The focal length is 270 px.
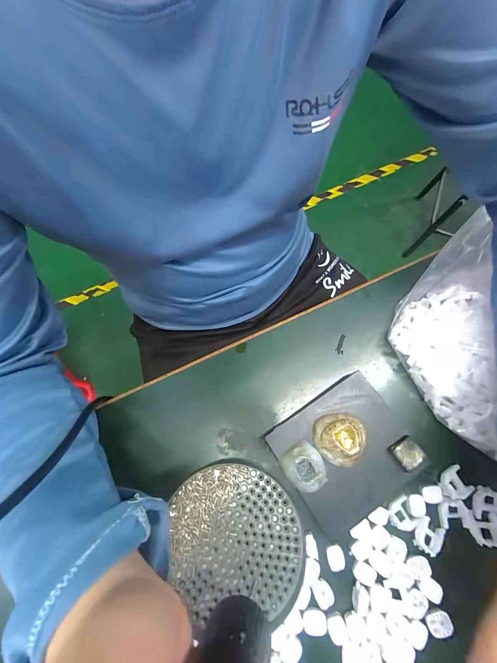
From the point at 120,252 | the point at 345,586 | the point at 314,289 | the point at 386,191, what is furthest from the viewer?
the point at 386,191

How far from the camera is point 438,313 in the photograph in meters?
0.262

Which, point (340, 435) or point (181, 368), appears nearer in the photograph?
point (340, 435)

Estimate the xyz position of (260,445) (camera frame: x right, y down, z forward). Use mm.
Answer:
(11, 104, 247)

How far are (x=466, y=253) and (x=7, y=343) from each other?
439 millimetres

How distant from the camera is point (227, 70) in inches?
6.74

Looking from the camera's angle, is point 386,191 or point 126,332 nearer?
point 126,332

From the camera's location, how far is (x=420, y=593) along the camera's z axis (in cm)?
20.4

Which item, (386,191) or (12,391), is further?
(386,191)

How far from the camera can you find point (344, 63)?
18.6 centimetres

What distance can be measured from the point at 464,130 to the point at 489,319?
0.153 meters

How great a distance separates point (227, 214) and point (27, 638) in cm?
30.8

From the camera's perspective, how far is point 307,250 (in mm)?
494

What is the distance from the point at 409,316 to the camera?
272 millimetres

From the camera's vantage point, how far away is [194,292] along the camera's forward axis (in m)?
0.367

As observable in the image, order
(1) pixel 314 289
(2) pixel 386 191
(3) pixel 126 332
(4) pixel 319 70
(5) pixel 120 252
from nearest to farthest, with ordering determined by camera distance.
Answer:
(4) pixel 319 70 < (5) pixel 120 252 < (1) pixel 314 289 < (3) pixel 126 332 < (2) pixel 386 191

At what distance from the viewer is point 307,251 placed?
1.619 feet

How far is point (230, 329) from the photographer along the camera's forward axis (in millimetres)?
473

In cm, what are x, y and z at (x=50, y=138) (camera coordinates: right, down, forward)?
(-12.3, -12.0, 16.8)

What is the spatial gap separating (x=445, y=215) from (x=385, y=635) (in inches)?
48.51

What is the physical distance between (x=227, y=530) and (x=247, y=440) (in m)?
0.069

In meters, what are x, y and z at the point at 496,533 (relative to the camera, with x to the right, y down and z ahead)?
(0.198, 0.161, 0.216)

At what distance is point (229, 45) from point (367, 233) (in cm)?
142.6
